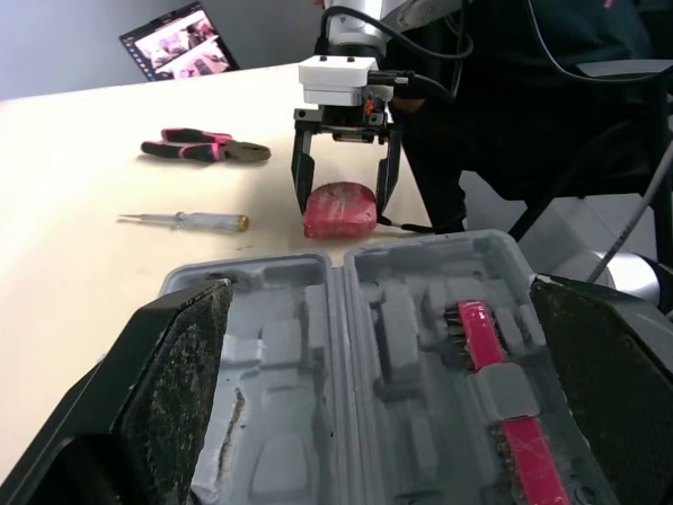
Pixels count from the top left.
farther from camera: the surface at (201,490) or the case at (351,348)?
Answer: the case at (351,348)
